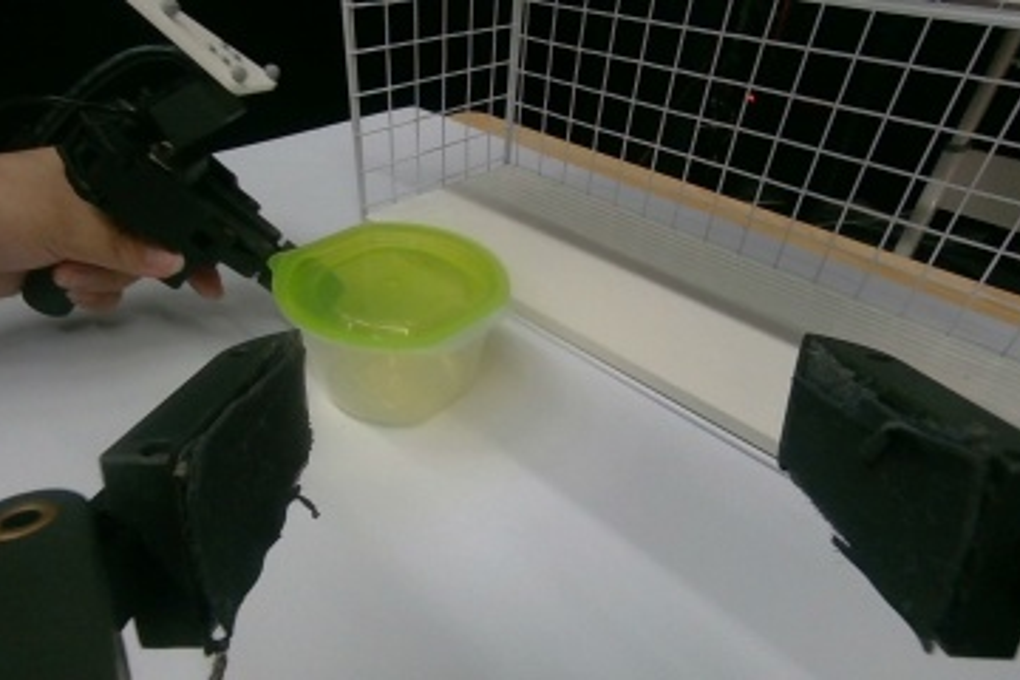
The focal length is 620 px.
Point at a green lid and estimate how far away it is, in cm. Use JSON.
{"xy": [386, 287], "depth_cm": 32.8}
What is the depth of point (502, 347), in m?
0.349
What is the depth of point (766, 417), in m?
0.290
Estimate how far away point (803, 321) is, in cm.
35.5
